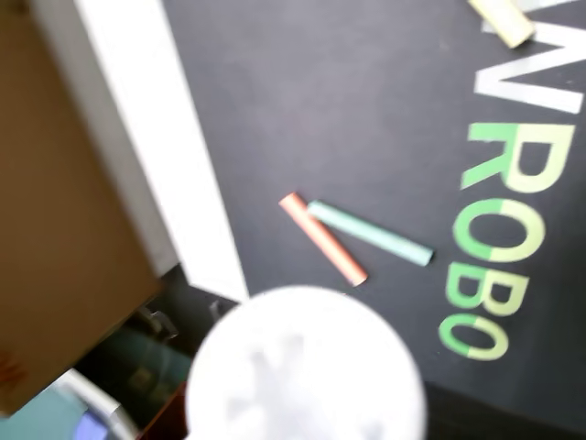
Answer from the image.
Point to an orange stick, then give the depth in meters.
x=323, y=237, 0.213 m
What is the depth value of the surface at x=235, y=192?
0.244 m
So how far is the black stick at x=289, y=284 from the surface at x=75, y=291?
Not found
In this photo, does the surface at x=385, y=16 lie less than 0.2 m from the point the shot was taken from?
Yes
